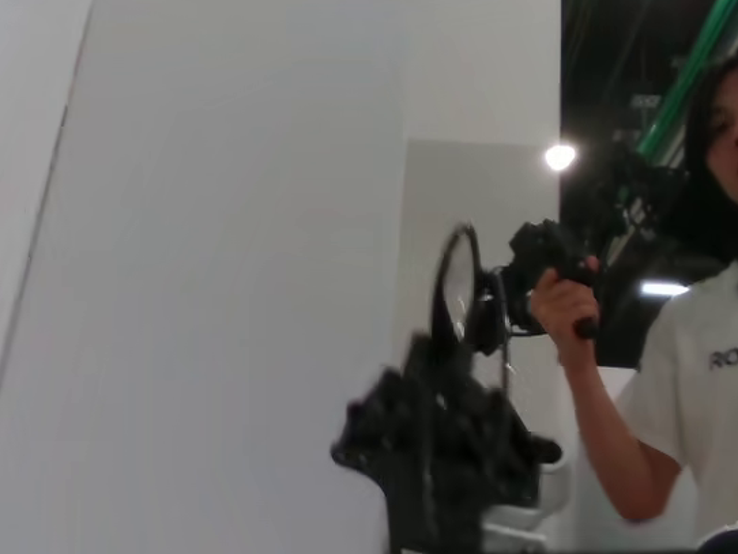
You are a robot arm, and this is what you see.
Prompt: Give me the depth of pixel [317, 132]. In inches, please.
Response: 39.1 inches

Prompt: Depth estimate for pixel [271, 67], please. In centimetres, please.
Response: 101.9 centimetres

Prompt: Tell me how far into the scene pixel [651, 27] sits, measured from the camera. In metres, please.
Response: 4.316 metres

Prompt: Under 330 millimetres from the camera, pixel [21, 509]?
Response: no

